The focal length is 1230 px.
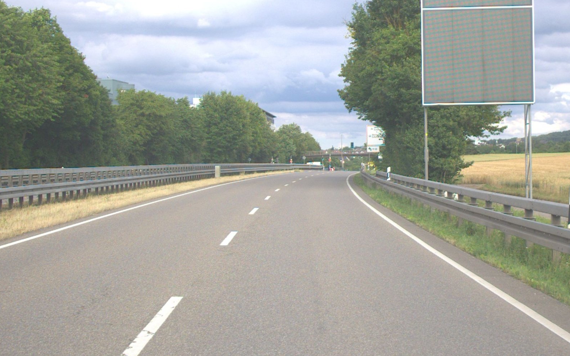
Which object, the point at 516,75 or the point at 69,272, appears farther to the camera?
the point at 516,75

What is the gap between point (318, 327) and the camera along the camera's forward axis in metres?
11.0

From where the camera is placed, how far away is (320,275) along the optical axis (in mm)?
15735

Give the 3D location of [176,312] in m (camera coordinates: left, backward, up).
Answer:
(1.05, -12.00, -1.30)

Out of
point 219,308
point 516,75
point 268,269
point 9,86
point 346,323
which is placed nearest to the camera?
point 346,323

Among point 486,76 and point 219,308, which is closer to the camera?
point 219,308

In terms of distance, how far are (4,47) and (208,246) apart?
198 ft

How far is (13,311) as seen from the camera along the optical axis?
11936 millimetres

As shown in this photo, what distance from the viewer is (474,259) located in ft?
61.0

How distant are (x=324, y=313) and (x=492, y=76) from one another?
1120 inches

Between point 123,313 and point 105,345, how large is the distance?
1.91 metres

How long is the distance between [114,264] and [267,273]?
226 centimetres

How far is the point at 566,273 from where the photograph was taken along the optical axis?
15410 mm

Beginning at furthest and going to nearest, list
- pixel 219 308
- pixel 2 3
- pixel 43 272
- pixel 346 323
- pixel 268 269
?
pixel 2 3 > pixel 268 269 > pixel 43 272 > pixel 219 308 > pixel 346 323

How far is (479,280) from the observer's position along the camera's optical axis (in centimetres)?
1523

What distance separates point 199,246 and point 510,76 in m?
21.3

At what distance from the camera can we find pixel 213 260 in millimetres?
17958

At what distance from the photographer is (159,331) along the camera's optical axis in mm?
10696

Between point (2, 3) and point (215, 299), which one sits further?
point (2, 3)

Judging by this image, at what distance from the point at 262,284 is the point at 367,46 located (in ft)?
202

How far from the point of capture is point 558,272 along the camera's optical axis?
16198mm

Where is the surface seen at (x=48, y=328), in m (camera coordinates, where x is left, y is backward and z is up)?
(2.05, -10.73, -1.30)

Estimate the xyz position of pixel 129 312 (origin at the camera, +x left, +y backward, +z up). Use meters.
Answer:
(1.50, -11.92, -1.29)
